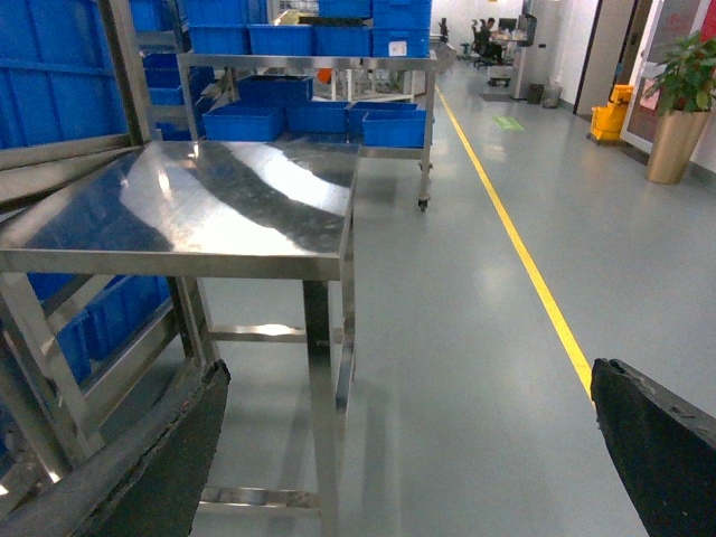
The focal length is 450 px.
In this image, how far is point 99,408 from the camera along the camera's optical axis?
1.072 metres

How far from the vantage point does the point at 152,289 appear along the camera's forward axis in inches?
55.77

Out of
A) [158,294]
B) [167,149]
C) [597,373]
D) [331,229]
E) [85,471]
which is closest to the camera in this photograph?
[85,471]

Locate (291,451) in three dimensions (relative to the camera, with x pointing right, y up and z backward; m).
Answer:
(-0.208, -0.491, -1.277)

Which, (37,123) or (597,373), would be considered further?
(37,123)

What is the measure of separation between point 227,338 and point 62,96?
78.9 centimetres

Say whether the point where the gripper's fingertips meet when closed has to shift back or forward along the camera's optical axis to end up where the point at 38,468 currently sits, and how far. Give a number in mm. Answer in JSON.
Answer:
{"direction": "forward", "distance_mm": 718}

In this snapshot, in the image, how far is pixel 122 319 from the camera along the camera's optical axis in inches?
49.71

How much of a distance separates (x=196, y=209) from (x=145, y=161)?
0.356 meters

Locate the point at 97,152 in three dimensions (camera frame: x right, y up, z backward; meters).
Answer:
(-0.599, 0.284, -1.008)

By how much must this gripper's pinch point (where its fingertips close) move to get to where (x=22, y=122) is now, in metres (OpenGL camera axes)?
(-0.667, 0.325, -0.764)

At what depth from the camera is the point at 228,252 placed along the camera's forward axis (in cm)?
61.9

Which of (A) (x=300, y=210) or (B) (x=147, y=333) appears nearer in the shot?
(A) (x=300, y=210)

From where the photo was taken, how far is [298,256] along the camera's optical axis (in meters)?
0.609

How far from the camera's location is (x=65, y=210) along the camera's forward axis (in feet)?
2.456

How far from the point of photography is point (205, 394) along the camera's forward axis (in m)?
0.086

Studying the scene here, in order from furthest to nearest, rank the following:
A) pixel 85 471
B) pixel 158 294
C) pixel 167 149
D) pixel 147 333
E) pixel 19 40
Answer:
1. pixel 158 294
2. pixel 147 333
3. pixel 167 149
4. pixel 19 40
5. pixel 85 471

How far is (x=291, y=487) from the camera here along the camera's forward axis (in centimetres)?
118.0

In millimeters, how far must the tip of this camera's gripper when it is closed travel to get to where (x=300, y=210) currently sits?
679

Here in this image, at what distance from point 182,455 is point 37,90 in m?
1.100

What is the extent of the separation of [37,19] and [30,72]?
0.363ft

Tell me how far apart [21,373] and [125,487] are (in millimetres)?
883

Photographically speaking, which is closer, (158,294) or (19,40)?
(19,40)

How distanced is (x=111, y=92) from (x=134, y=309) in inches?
23.37

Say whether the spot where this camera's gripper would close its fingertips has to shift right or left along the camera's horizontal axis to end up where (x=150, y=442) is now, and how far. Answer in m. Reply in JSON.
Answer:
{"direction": "left", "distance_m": 0.044}

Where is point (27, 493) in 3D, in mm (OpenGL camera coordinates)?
(-637, -408, -853)

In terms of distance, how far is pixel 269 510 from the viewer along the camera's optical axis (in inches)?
36.72
